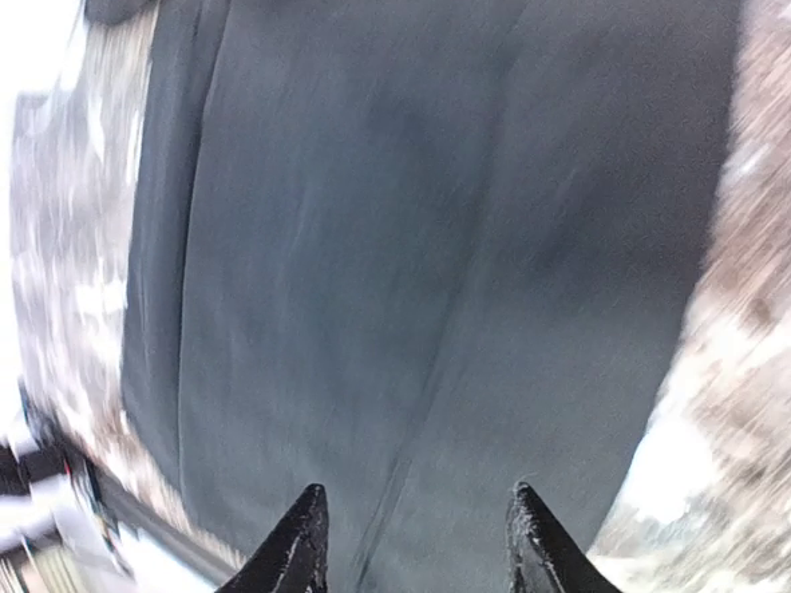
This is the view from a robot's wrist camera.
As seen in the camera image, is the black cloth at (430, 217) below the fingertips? No.
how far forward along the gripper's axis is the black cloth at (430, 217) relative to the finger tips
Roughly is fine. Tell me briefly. 118 mm along the approach axis.
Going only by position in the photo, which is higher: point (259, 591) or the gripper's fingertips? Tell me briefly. In the photo, the gripper's fingertips appear higher than point (259, 591).
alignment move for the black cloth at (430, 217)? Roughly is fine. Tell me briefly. 5 mm right and 27 mm up should do it.
